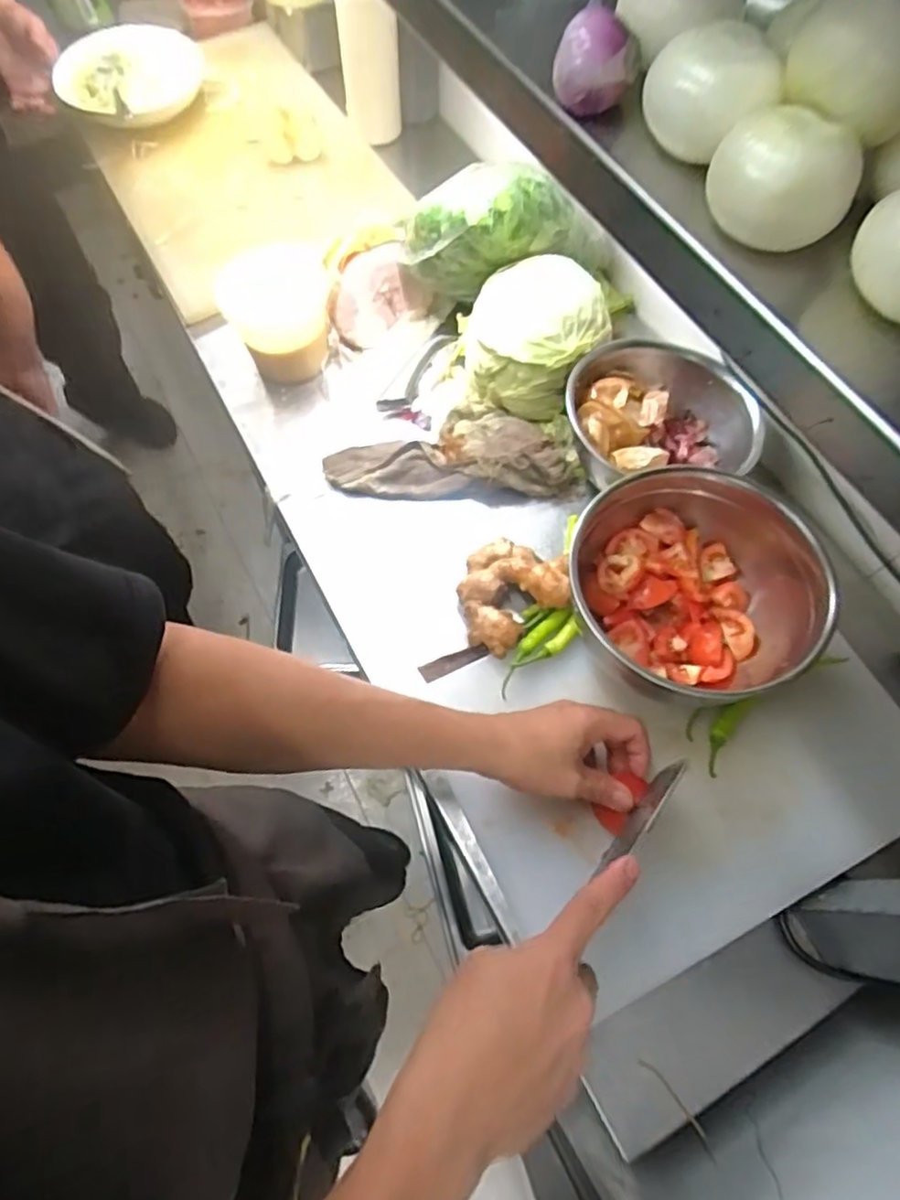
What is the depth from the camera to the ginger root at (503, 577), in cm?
66.1
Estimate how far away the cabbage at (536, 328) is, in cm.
71.4
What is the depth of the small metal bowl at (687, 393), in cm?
70.1
